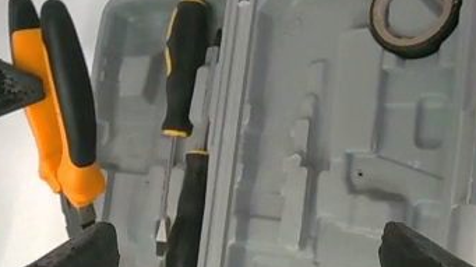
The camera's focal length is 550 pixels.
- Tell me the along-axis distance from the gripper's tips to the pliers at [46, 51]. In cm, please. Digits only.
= 12.8
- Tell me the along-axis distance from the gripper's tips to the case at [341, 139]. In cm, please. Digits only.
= 9.9
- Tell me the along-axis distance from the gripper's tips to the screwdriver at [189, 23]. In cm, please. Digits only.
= 19.4
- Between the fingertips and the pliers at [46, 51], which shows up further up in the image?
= the pliers at [46, 51]
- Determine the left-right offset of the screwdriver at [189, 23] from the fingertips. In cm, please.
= left by 3.6
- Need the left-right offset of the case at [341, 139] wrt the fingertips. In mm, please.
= right by 45
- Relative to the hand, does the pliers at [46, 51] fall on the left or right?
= left
